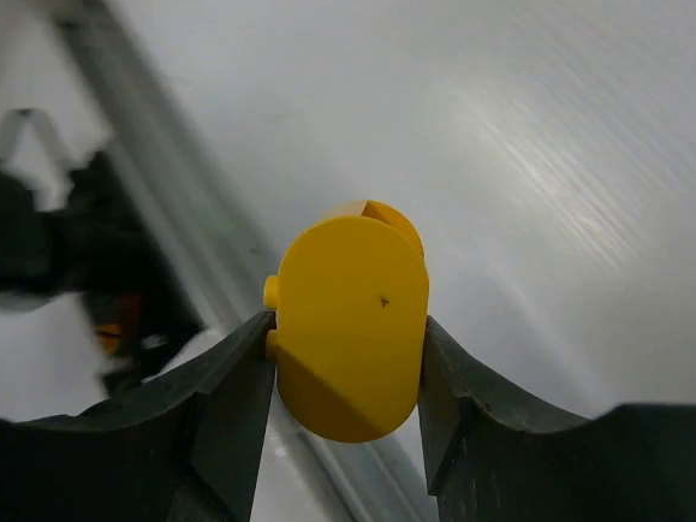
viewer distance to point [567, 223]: 9.4 inches
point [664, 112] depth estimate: 8.7 inches
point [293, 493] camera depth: 11.9 inches
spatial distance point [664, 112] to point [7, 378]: 23.7 inches
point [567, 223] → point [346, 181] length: 5.4 inches
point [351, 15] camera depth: 12.4 inches
